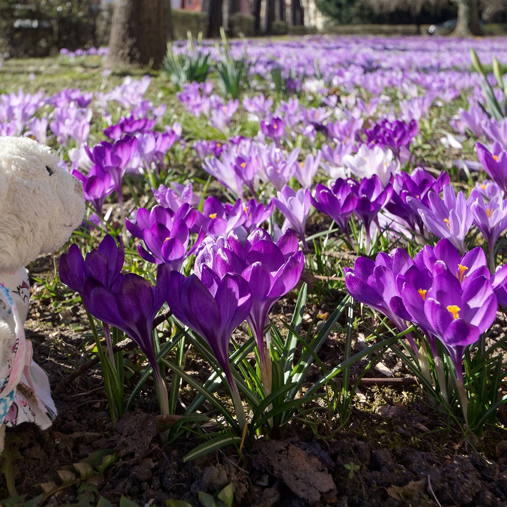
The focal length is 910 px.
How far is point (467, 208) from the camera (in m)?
0.658
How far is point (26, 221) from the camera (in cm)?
54.9
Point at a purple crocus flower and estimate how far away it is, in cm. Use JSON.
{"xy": [257, 273], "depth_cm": 52.4}
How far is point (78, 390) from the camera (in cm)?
66.1
